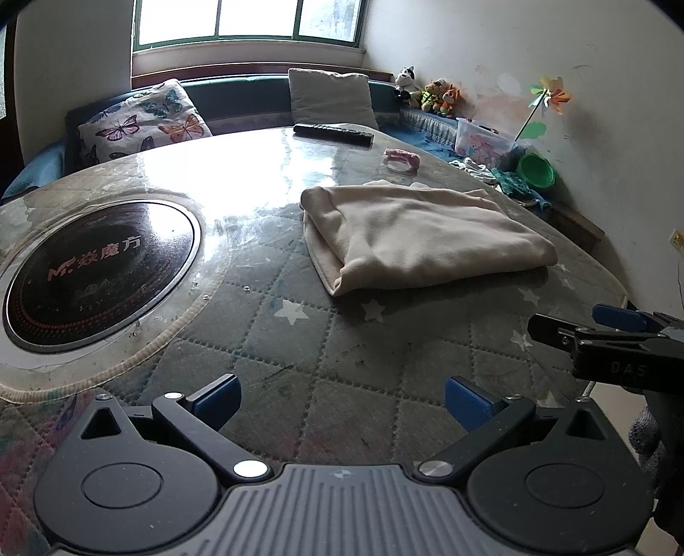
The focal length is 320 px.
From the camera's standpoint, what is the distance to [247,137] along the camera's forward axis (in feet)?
1.806

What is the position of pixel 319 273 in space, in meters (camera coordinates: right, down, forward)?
(-0.020, -0.023, 0.258)

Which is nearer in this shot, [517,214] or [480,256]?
[480,256]

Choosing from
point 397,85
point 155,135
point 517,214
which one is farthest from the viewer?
point 397,85

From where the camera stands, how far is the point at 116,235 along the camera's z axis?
0.907ft

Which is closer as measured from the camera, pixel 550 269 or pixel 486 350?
pixel 486 350

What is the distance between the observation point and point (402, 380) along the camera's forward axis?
0.196m

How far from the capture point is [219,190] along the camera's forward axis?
36.1 cm

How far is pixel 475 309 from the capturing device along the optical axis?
0.255 metres

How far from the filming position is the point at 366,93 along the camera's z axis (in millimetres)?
1832

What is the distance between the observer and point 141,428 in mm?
78

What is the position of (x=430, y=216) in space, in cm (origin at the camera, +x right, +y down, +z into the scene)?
(8.9, -8.7, 31.2)

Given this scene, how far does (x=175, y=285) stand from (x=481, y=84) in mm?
2337

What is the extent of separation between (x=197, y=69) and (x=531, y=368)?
2.447m

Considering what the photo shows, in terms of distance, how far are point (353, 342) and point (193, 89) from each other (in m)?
1.896

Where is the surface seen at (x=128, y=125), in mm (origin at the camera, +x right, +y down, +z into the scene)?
(-1019, -834, 1077)

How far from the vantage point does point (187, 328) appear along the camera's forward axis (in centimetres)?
19.9

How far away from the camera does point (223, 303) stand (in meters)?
0.219

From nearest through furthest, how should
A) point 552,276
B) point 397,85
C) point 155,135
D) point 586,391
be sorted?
point 586,391, point 552,276, point 155,135, point 397,85

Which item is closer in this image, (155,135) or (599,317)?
(599,317)

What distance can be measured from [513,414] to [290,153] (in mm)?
517

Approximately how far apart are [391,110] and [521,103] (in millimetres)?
990

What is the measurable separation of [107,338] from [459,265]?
0.949 ft
